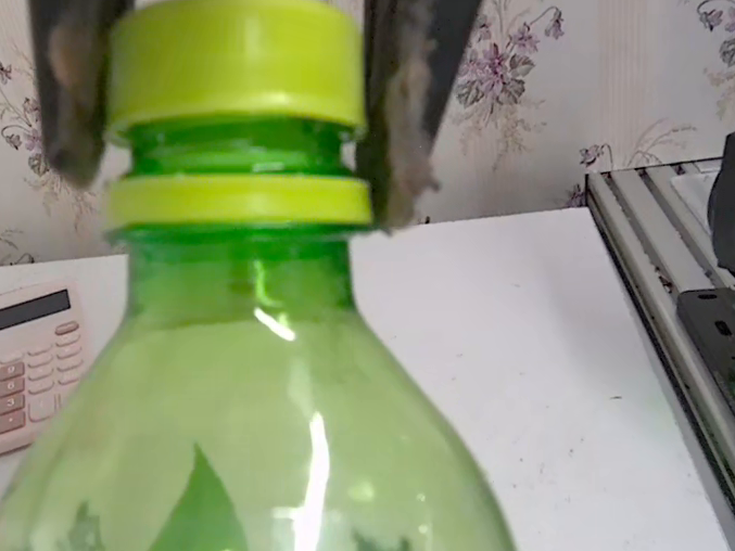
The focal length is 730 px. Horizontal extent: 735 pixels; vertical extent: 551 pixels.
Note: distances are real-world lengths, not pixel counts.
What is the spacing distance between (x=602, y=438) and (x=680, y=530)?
66mm

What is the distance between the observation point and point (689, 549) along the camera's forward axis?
1.185ft

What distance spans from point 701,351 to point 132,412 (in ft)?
1.519

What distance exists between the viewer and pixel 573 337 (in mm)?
509

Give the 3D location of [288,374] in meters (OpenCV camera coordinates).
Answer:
(-0.008, 0.009, 0.071)

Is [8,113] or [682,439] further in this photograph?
[8,113]

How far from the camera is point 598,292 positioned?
0.553 metres

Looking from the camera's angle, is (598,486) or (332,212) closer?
(332,212)

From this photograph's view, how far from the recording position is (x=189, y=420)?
6.7 centimetres

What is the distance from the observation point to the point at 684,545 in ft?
1.191

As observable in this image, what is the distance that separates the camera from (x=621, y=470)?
1.332 feet

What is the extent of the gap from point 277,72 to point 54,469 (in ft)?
0.141

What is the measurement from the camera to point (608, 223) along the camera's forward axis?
648 millimetres

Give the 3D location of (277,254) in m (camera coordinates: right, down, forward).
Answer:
(-0.010, -0.002, 0.075)

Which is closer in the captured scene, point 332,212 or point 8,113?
point 332,212

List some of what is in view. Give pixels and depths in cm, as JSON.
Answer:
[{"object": "calculator", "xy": [9, 371], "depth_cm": 51.3}, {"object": "yellow-green cap", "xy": [236, 66], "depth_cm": 7.1}]

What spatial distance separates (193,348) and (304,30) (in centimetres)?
3.2

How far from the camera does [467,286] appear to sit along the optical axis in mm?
578
